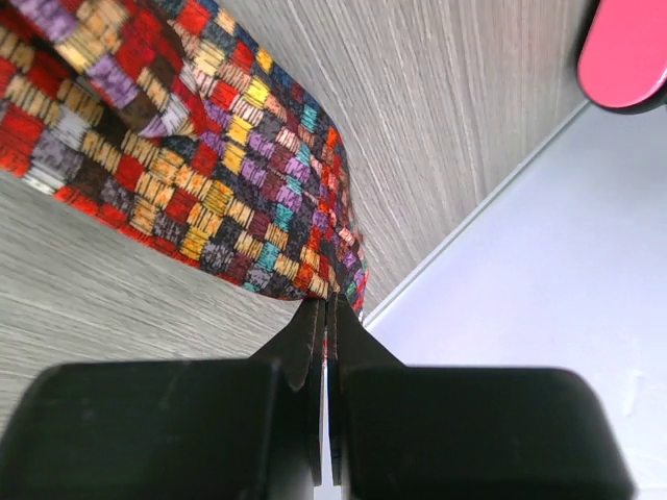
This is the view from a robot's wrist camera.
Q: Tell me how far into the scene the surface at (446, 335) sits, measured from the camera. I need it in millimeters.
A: Close to 372 mm.
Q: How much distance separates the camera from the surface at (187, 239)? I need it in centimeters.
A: Estimated at 13.5 cm.
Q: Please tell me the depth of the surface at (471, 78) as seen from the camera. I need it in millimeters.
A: 224 mm from the camera.
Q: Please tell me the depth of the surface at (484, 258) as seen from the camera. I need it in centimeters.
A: About 39.0 cm.
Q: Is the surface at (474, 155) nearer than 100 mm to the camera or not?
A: no
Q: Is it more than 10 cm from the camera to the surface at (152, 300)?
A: yes
